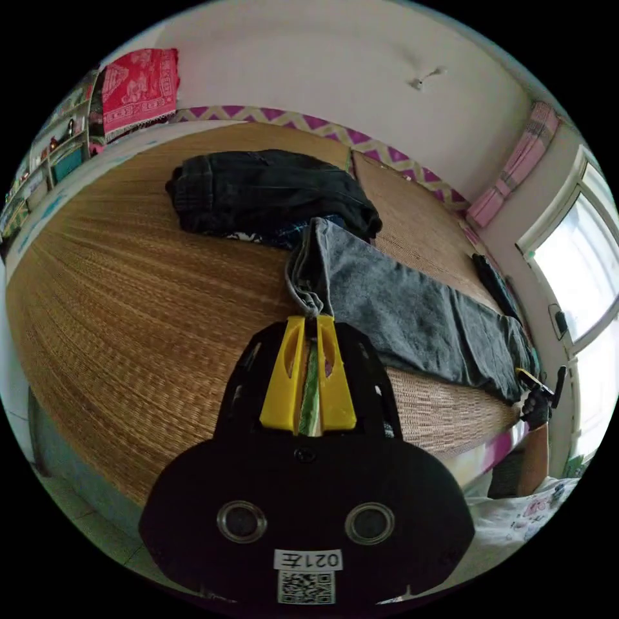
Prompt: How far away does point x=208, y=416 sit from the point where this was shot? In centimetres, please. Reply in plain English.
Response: The scene depth at point x=208, y=416 is 14.7 cm.

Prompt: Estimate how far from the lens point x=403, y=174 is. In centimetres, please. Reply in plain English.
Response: The z-distance from the camera to point x=403, y=174 is 131.4 cm.

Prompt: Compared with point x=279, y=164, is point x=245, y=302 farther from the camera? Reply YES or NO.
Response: NO.

